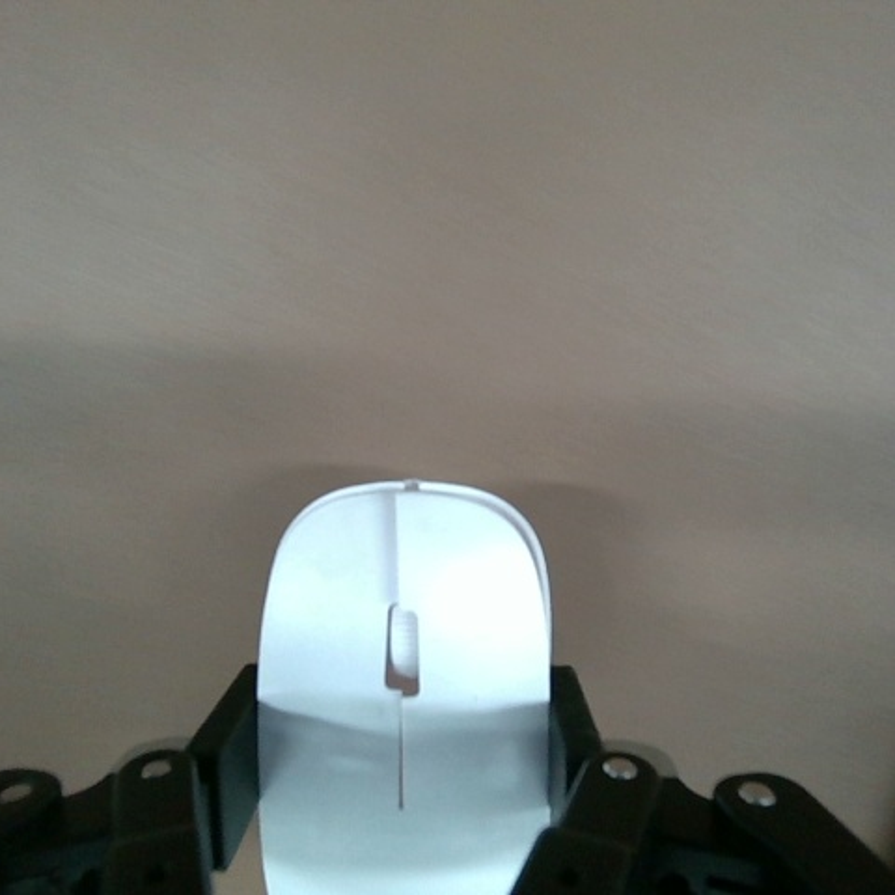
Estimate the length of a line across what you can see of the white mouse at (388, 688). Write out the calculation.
Real size ≈ 5.3 cm
Opposite edges: (260, 688), (549, 688)
Size in pixels = 549 - 260 = 289 px
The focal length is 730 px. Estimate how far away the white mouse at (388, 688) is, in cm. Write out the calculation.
Distance from the camera = focal length · real size / size in pixels = 730 · 5.3 / 289 = 13.4 cm
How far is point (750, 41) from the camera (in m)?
0.166
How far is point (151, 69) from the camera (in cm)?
17.5
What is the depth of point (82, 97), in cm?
17.7
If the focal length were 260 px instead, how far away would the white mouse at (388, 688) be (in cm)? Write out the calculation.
Distance from the camera = focal length · real size / size in pixels = 260 · 5.3 / 289 = 4.8 cm
